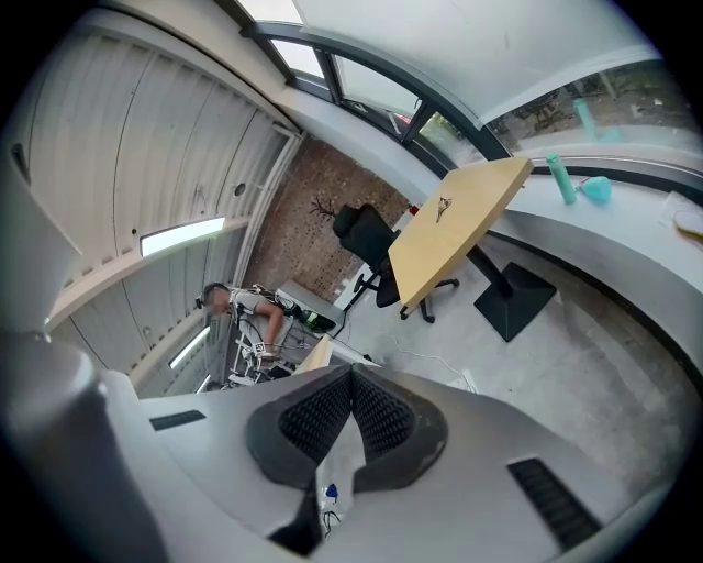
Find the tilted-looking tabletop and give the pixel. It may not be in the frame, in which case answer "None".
<450, 243>

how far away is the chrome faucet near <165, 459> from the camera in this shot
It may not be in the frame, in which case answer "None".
None

